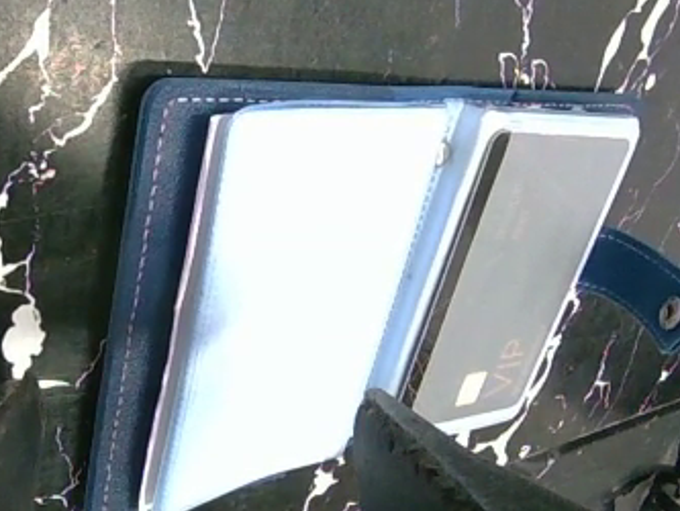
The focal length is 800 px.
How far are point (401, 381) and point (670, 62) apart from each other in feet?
0.40

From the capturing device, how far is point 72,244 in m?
0.14

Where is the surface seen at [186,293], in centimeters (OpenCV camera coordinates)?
(-3.0, 0.7, 15.4)

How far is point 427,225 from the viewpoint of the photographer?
0.20 m

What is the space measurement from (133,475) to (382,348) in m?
0.07

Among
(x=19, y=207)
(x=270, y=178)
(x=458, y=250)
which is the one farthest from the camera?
(x=458, y=250)

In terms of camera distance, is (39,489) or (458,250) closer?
(39,489)

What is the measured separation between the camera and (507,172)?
0.20m

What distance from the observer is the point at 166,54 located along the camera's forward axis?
0.14 metres

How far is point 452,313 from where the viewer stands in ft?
0.70

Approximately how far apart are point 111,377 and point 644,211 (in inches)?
7.68

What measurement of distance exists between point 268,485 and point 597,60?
0.470 feet

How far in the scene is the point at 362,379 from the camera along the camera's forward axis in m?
0.20

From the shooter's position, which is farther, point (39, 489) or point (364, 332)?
point (364, 332)

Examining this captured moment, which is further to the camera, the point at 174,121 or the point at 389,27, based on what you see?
the point at 389,27

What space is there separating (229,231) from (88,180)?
28mm

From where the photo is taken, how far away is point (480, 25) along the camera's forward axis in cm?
19.0

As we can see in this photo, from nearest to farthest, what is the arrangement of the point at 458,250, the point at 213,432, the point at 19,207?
the point at 19,207, the point at 213,432, the point at 458,250

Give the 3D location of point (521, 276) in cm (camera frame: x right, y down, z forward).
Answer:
(4.8, 0.6, 22.5)

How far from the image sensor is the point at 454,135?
18.8 centimetres

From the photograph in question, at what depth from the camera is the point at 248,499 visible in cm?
21.7

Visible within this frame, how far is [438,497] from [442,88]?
0.369 ft

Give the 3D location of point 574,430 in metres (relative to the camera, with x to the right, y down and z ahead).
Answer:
(0.093, 0.071, 0.338)
